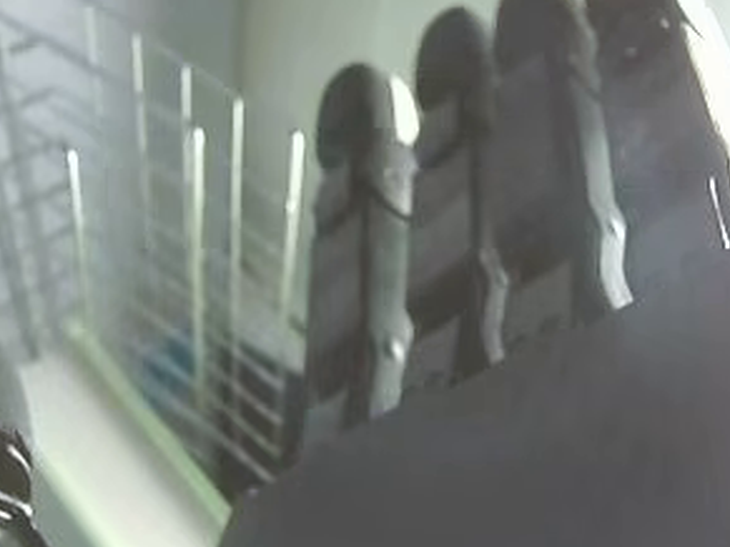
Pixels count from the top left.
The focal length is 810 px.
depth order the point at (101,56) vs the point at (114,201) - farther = The point at (114,201).
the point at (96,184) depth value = 43.3 cm.
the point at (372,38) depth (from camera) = 42.6 cm.
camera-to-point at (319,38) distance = 44.0 cm.
